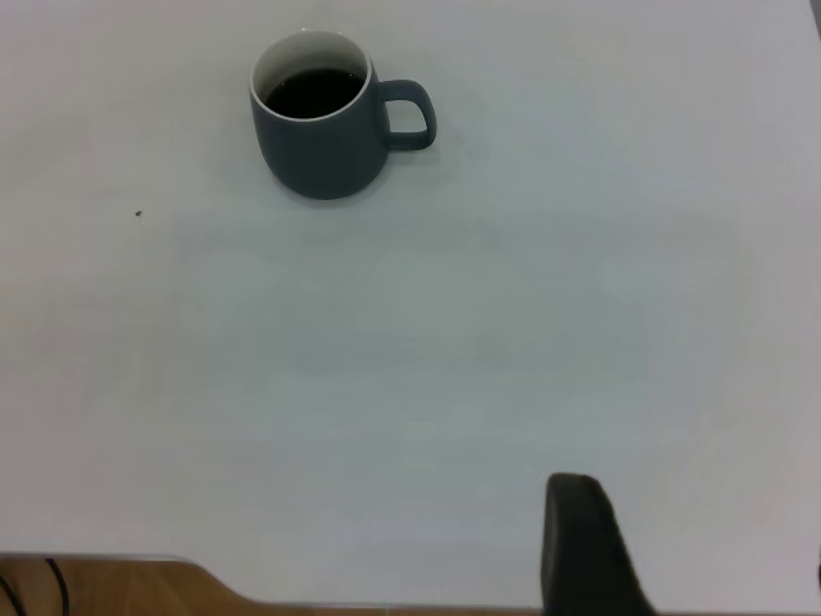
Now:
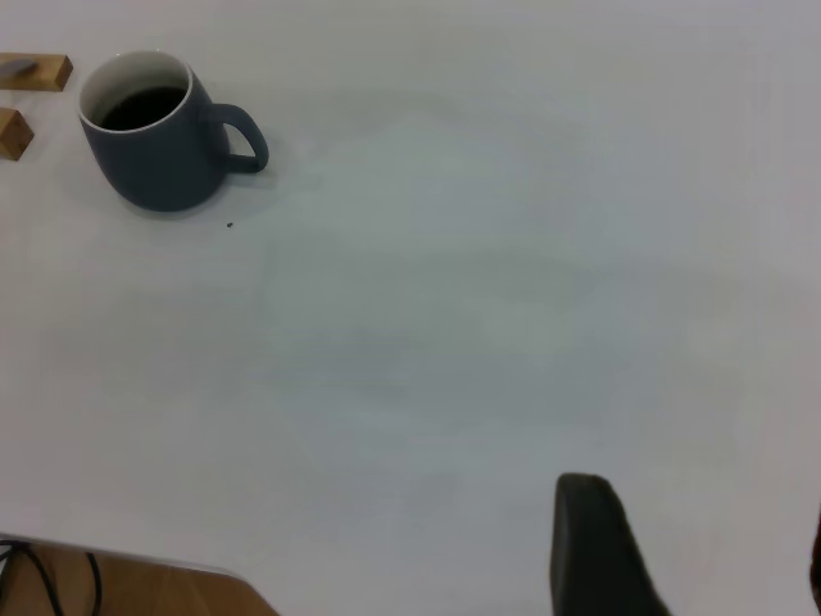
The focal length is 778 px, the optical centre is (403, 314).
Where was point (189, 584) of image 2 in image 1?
[155, 578]
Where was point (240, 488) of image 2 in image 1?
[194, 477]
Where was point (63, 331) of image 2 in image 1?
out of view
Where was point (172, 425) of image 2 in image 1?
[118, 425]
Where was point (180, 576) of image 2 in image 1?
[145, 572]
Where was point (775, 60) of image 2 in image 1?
out of view
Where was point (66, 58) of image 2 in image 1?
out of view
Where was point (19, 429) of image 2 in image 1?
out of view
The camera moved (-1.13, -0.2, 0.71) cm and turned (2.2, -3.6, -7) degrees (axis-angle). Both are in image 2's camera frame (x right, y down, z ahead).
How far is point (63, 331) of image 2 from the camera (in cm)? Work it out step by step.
Match in image 1: out of view, so can't triangulate
Depth ≈ 55.8 cm
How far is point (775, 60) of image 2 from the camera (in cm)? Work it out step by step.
Match in image 1: out of view, so can't triangulate
Depth ≈ 65.6 cm
